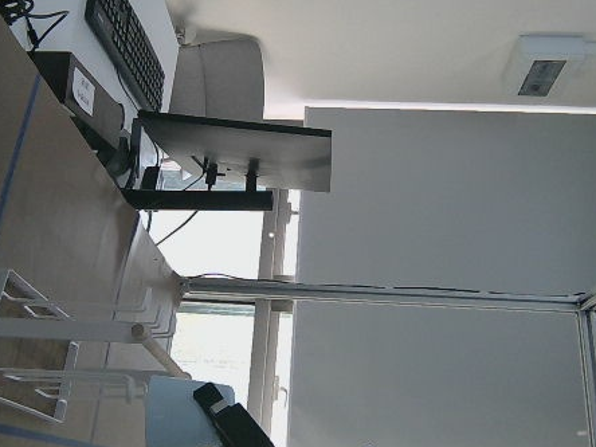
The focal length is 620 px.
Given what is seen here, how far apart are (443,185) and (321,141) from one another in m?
1.898

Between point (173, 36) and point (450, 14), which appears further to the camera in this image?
point (450, 14)

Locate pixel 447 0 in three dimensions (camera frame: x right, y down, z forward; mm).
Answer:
(542, -808, 2310)

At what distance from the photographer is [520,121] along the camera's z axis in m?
2.903

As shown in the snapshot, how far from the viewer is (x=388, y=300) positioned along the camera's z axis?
1.420 metres

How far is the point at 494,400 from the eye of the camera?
8.040 feet

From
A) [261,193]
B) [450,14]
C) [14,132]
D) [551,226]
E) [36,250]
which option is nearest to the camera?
[14,132]

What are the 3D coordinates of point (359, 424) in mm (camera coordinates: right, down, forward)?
(239, 791, 2445)

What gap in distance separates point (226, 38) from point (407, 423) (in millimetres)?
1697

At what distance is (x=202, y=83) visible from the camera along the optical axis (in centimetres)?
253.1

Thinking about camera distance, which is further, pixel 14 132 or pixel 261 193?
pixel 261 193

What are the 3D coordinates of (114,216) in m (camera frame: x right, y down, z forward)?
(-0.296, -0.011, 0.998)

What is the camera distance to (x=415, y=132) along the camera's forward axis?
2906mm

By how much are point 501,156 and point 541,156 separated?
0.175 m

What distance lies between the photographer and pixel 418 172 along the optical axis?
2845 mm

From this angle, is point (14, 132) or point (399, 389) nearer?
point (14, 132)

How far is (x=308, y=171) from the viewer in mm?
1223

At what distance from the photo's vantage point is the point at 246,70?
255.2 cm

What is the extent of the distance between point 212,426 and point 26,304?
0.286 m

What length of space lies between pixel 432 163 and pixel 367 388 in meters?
1.055

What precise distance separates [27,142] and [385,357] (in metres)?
2.035

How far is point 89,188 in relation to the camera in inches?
35.23

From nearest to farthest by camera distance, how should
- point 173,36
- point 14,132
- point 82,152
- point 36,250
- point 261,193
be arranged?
point 14,132 → point 36,250 → point 82,152 → point 261,193 → point 173,36
